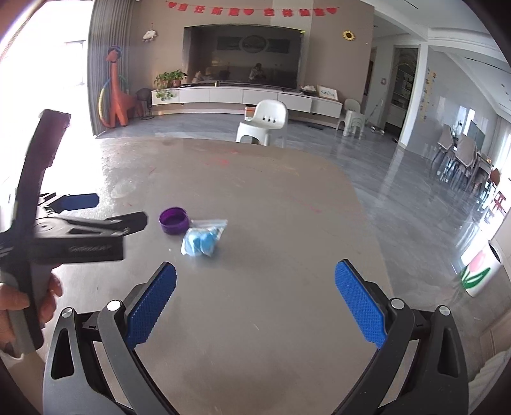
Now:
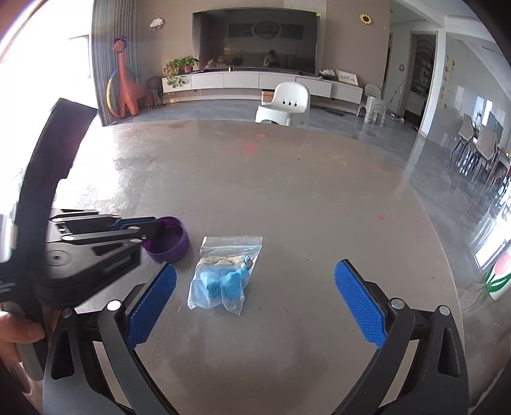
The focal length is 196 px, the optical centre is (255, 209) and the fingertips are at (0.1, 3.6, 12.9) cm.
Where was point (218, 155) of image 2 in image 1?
[202, 168]
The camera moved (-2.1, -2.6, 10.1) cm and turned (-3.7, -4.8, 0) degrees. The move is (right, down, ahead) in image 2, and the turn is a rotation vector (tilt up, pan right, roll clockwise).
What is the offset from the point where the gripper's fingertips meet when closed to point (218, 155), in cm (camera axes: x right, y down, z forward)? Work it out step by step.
Match in image 1: (202, 168)
Lens distortion: small
Corrected for the turn = (202, 168) rotated by (3.7, 4.8, 0) degrees = (219, 155)
Parallax in x = 219 − 218 = 1 px, too small to triangulate
Depth ≈ 34.3 cm
Right of the camera ≈ -6.7 cm
Down from the camera ≈ -9.9 cm
Offset = (right, down, depth) − fingertips = (-6.7, -9.9, 34.3) − (0.1, 3.6, 12.9) = (-6.8, -13.5, 21.4) cm
Between the fingers? no
